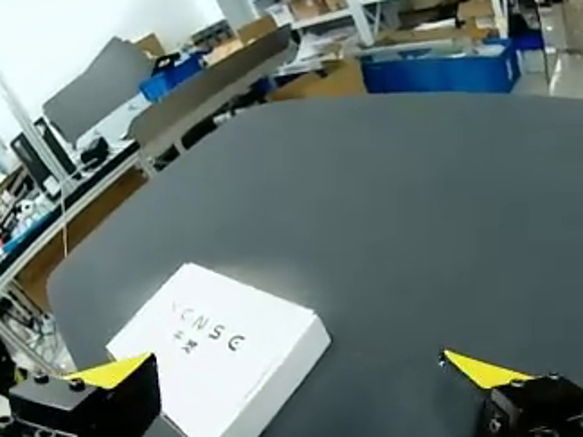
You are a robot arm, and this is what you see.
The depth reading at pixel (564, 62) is 2.05 m.
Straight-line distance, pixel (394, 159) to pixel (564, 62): 2.61 m.
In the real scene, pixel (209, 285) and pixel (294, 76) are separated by 2.93 m, point to point.
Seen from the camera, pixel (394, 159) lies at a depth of 0.50 m.
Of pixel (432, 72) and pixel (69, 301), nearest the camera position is pixel (69, 301).
